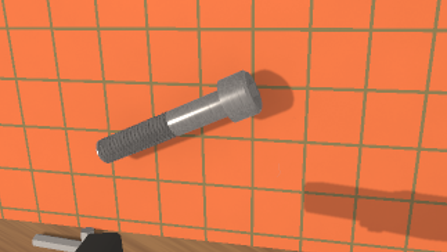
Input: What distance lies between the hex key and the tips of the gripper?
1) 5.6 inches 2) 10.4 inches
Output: 1
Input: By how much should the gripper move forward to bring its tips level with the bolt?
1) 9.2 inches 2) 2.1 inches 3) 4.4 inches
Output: 2
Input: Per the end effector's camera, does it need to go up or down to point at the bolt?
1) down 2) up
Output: 2
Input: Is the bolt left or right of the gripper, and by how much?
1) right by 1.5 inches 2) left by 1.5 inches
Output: 2
